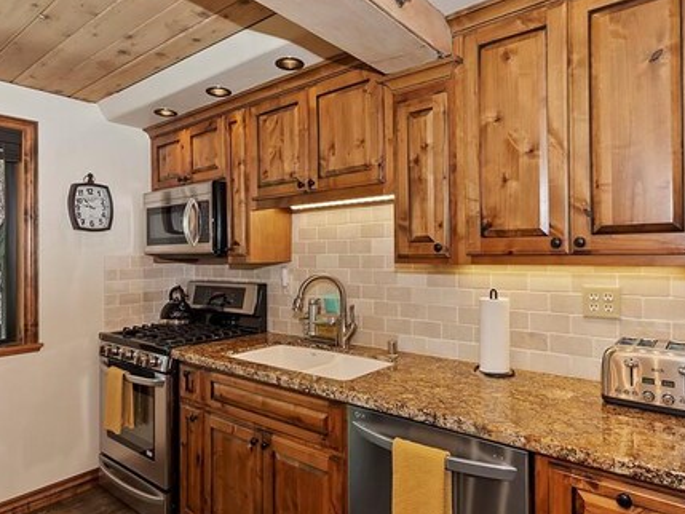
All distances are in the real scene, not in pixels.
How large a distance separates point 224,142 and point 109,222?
1.00 m

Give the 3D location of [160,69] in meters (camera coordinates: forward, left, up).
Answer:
(2.51, 0.97, 1.01)

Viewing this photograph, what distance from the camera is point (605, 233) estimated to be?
138 centimetres

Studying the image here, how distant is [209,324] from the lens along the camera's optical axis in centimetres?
310

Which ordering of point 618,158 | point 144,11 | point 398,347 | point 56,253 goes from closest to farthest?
point 618,158 → point 144,11 → point 398,347 → point 56,253

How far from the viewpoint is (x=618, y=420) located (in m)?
1.30

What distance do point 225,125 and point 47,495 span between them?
2389 mm

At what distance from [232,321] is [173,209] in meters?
0.80

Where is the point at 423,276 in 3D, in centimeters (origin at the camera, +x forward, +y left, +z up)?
(218, -39, -9)

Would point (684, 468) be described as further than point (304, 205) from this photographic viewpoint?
No

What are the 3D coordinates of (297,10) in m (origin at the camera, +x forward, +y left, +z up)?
(1.38, 0.13, 0.74)

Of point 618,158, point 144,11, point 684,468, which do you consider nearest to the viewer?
point 684,468

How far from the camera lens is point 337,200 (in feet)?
7.03

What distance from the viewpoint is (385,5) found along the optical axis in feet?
4.48

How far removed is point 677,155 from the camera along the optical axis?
1252 mm

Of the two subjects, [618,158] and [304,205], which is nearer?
[618,158]

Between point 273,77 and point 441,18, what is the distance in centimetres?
95

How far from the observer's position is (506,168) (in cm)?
157

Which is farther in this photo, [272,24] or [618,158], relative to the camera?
[272,24]

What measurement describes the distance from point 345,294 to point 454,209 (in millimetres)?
945

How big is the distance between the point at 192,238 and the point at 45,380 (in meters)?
1.21

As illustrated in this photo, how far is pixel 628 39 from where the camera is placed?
1.33m

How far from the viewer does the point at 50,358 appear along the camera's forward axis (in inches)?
111
